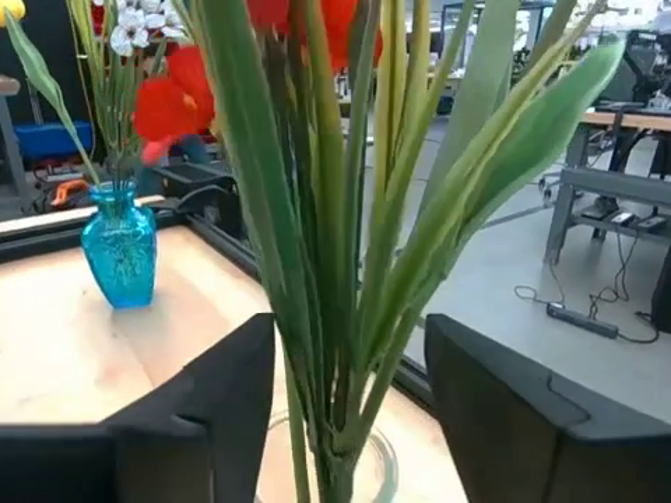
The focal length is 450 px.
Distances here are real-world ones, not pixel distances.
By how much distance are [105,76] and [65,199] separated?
5.063 feet

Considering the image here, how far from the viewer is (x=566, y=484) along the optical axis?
0.190ft

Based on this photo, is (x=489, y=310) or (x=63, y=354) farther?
(x=489, y=310)

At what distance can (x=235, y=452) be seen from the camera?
0.228 feet

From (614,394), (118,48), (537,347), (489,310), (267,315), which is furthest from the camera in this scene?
(489,310)

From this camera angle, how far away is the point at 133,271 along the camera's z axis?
1.472 feet

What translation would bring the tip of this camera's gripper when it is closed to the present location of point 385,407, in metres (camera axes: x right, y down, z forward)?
(0.034, 0.101, 0.240)

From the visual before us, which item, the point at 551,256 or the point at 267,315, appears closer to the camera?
the point at 267,315

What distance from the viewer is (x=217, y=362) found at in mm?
76

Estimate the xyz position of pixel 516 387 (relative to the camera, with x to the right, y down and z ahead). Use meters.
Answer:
(0.028, 0.021, 0.071)

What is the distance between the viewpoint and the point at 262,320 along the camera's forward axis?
0.323ft

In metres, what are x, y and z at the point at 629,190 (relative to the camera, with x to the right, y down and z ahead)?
(1.473, -0.306, 2.349)

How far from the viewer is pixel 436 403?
0.096 meters

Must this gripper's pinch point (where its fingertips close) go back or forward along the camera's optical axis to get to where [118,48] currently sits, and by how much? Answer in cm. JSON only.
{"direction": "forward", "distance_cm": 21.9}

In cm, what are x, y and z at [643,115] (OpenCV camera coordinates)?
(146.8, -65.2, 223.8)

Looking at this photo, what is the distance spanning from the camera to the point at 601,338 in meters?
1.998

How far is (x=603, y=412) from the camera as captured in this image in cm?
6.4

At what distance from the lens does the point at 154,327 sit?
1.432 feet

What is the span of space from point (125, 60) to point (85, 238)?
17.8cm

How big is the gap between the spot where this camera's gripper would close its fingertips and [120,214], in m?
0.398

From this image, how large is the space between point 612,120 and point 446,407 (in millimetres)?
2637

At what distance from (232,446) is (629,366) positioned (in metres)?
2.143

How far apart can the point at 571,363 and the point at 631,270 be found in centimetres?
112.2

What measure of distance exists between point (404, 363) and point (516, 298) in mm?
2128

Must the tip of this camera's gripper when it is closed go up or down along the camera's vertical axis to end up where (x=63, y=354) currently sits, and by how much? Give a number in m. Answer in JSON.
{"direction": "down", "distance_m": 0.074}

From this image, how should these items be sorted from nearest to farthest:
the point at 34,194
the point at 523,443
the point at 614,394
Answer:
the point at 523,443 < the point at 614,394 < the point at 34,194

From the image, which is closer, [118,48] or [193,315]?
[118,48]
